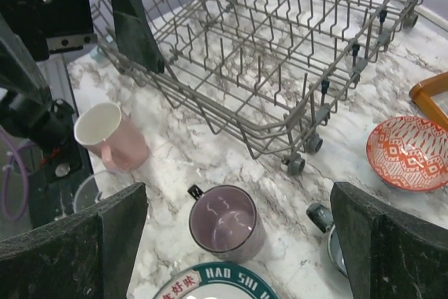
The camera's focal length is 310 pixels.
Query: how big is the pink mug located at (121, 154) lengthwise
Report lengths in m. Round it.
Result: Approx. 0.12 metres
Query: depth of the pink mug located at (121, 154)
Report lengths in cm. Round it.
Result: Approx. 50 centimetres
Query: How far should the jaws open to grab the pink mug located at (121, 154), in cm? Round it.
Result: Approx. 8 centimetres
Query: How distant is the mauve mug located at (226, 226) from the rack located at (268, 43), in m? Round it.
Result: Approx. 0.40 metres
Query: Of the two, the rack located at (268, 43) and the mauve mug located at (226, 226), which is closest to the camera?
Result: The mauve mug
